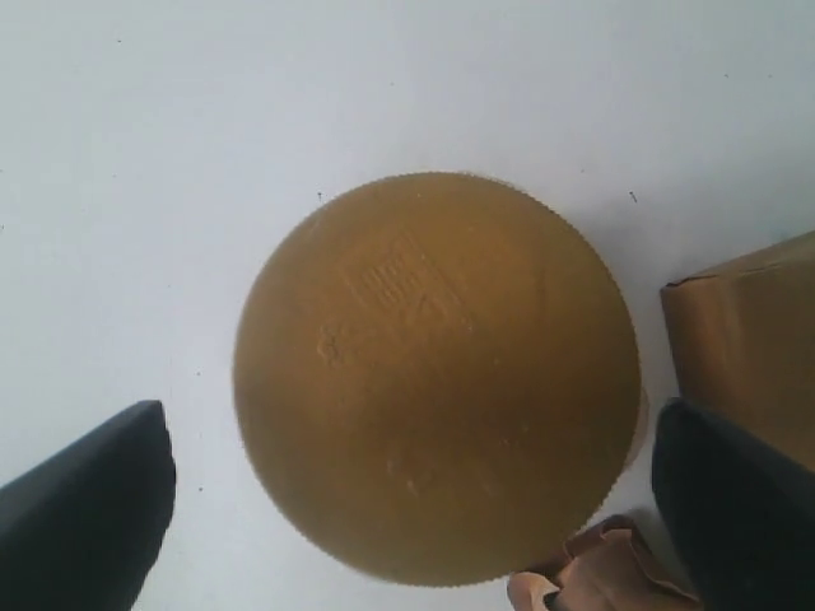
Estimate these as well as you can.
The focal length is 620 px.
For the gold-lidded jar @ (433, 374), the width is 91 mm.
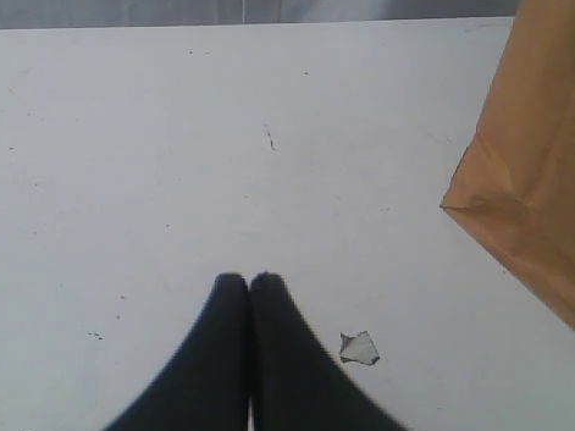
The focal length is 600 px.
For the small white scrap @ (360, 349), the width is 19 mm.
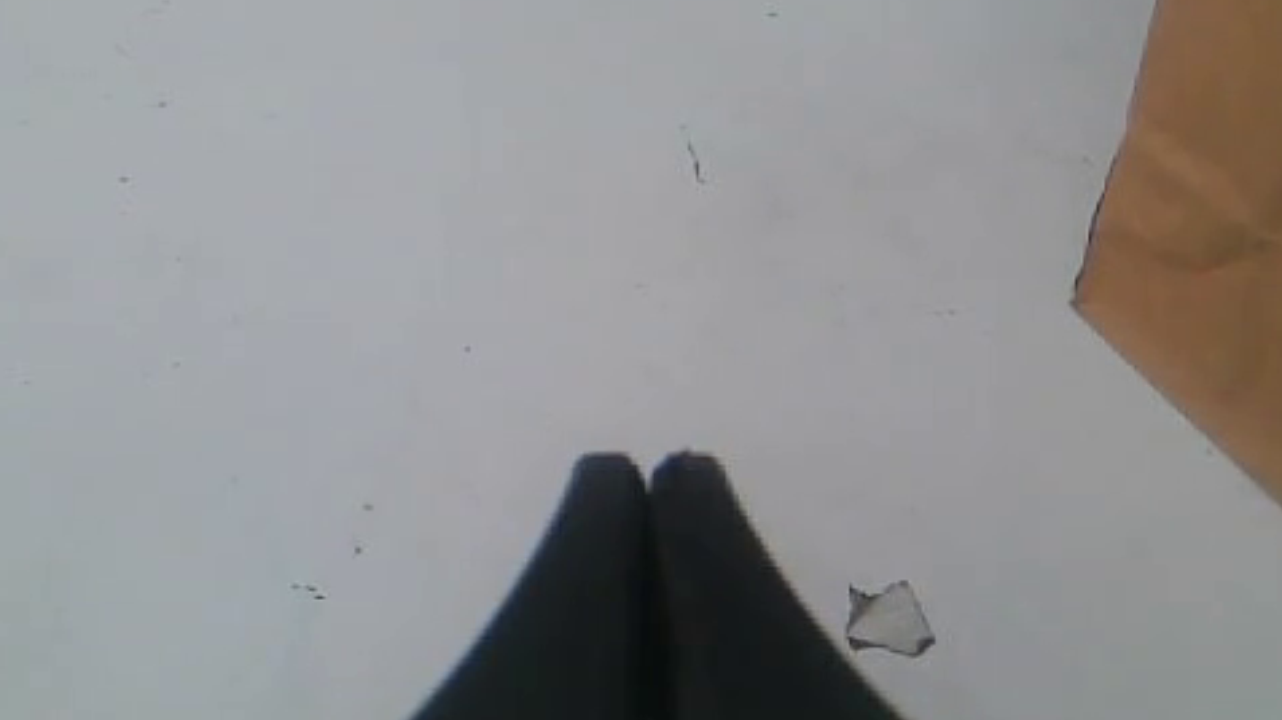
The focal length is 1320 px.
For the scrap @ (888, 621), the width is 19 mm.
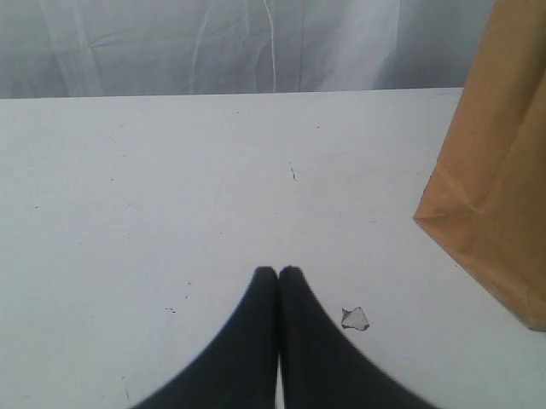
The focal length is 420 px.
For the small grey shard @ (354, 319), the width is 19 mm.
